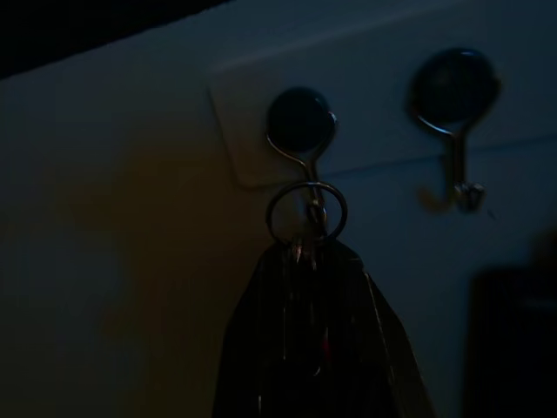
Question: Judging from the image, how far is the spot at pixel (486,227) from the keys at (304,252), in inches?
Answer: 2.4 in

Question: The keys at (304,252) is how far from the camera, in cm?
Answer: 9.7 cm

